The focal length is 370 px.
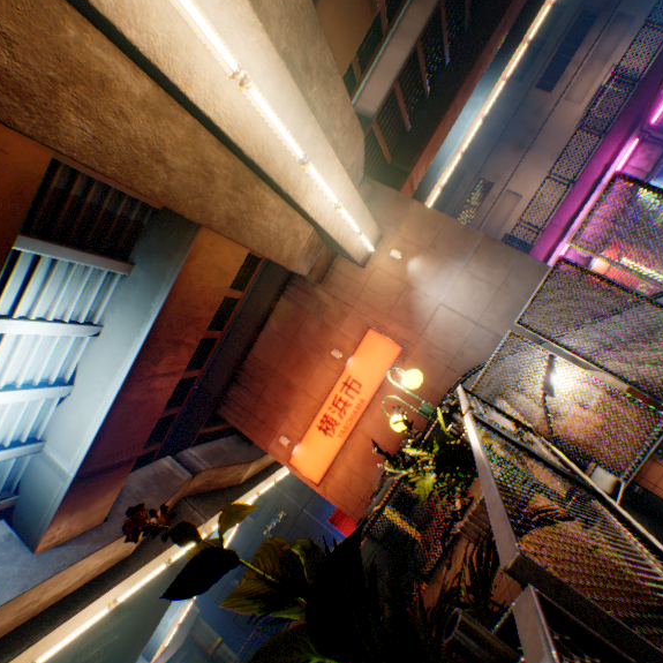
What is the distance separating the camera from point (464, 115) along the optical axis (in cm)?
2298

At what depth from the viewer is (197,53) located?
4762 mm

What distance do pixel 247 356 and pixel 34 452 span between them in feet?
31.2

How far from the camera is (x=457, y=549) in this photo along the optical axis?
5.42 metres

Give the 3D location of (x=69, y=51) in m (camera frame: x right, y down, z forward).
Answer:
(-2.91, -3.11, 4.20)

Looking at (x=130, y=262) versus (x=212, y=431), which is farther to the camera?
(x=212, y=431)

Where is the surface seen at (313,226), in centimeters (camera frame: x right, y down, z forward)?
(-53, -308, 1093)

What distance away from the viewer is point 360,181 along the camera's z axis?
14.2m

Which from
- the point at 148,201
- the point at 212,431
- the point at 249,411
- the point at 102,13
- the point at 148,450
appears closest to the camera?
the point at 102,13

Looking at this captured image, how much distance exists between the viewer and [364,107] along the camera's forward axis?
15611mm

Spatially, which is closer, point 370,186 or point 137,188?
point 137,188

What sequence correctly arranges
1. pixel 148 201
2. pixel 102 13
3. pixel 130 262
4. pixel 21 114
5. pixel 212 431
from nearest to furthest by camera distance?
pixel 102 13 < pixel 21 114 < pixel 148 201 < pixel 130 262 < pixel 212 431

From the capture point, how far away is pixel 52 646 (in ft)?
32.4

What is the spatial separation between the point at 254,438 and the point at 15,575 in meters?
8.63

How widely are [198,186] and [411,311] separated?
32.1 ft

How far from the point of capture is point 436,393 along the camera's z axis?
1410cm

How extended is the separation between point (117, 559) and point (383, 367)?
1115 cm

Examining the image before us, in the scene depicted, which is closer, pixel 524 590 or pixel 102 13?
pixel 524 590

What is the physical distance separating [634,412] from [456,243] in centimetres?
1017

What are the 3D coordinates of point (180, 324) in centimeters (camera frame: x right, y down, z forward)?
(-393, -17, 965)

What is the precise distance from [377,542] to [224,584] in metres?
48.6

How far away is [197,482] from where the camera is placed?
53.9ft

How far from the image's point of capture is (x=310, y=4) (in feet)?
21.8
